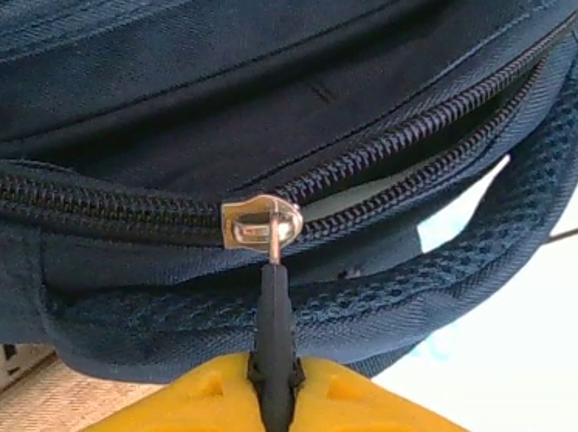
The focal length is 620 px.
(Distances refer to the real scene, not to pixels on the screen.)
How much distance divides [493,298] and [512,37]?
179 millimetres

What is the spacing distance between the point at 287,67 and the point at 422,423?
101 mm

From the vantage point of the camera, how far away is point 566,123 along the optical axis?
5.71 inches

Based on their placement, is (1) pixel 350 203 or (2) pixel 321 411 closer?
(2) pixel 321 411

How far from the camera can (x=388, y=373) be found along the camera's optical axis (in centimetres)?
25.5

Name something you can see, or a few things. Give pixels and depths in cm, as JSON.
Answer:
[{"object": "metal slider", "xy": [264, 222], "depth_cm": 9.4}]

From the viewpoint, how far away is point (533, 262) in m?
0.302

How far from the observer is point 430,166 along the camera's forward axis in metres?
0.121

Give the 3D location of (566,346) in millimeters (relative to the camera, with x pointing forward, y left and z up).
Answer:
(303, -133, -62)

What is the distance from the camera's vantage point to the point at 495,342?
11.11 inches

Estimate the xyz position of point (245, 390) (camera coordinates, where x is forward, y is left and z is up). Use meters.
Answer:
(0.082, 0.006, -0.023)

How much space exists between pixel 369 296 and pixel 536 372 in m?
0.206

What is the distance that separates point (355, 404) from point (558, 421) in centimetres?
25.4

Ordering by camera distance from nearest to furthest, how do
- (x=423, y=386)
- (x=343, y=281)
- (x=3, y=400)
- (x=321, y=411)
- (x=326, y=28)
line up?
1. (x=321, y=411)
2. (x=343, y=281)
3. (x=326, y=28)
4. (x=3, y=400)
5. (x=423, y=386)

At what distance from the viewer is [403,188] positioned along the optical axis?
11.8 centimetres

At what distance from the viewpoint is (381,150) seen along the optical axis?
11.5 cm

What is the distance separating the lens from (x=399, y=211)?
0.123 meters

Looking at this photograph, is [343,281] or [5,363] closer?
[343,281]
